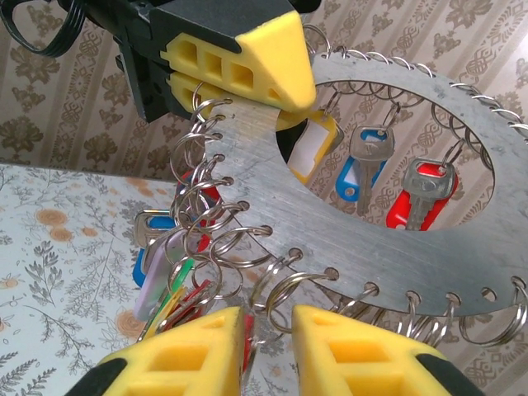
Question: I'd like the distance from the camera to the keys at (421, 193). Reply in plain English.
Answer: From the lens, the keys at (421, 193) are about 15.6 cm away.

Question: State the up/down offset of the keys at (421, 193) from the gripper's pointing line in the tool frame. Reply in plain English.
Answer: For the arm to point straight at the keys at (421, 193), its up/down shift in the gripper's own frame is 0.8 cm up.

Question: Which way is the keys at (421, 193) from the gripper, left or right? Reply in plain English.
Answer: In the photo, the keys at (421, 193) are found to the right of the gripper.

